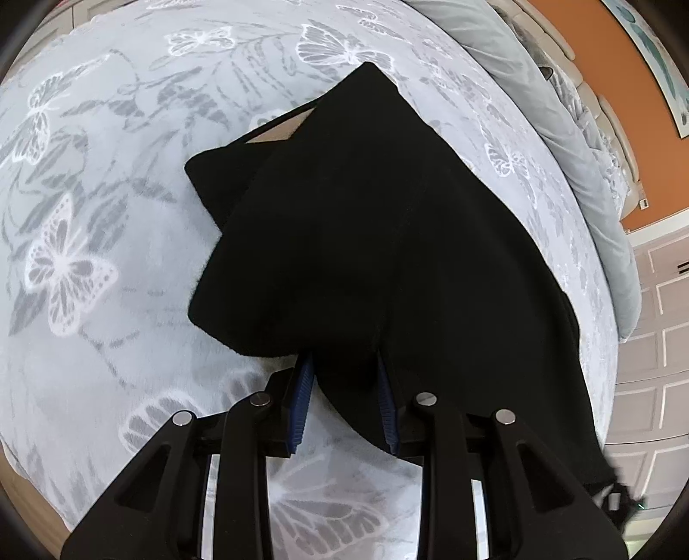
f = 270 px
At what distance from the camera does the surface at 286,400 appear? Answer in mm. Roughly 77 mm from the viewpoint.
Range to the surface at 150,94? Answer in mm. Estimated at 114 mm.
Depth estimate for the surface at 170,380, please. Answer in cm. 9.8 cm, roughly.
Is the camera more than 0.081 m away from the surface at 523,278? Yes
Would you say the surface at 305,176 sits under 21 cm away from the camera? Yes
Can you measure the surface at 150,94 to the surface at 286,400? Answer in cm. It's about 20.8 cm.
